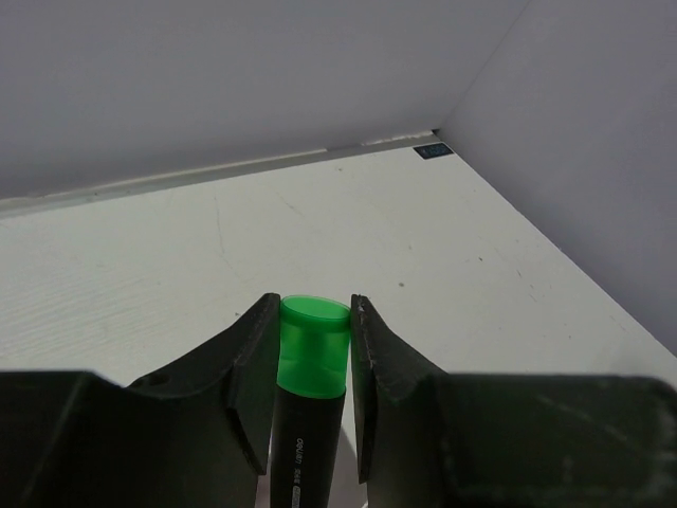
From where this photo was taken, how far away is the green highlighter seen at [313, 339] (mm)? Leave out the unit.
130
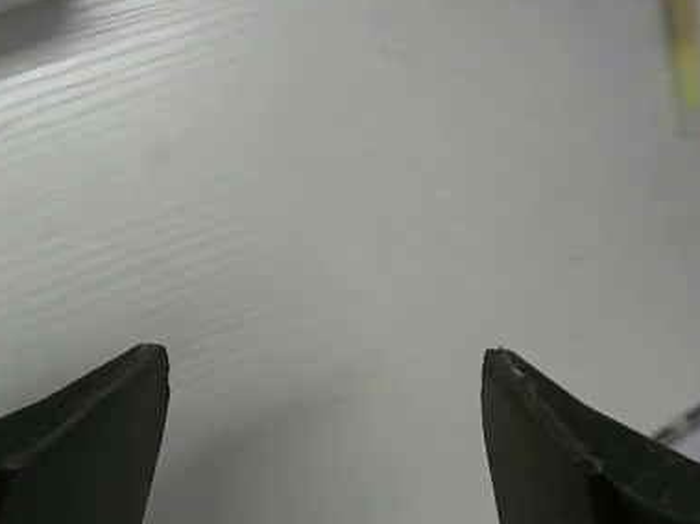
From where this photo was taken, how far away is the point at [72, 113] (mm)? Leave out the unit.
234
